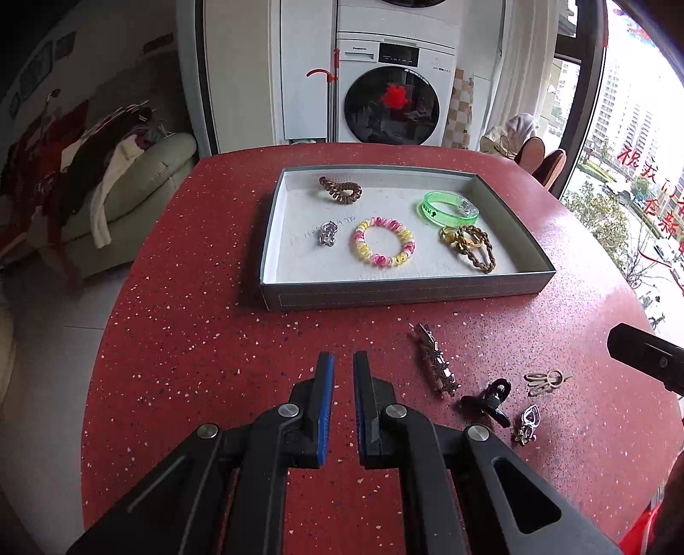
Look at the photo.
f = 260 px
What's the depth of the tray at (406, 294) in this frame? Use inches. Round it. About 8in.
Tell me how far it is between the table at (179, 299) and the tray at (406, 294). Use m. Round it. I get 0.21m.
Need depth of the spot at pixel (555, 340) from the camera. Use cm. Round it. Looks like 20cm.
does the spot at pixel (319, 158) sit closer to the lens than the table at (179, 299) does no
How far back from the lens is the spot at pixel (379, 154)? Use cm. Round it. It's about 45cm away.
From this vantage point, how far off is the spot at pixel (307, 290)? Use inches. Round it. Somewhere near 8in.
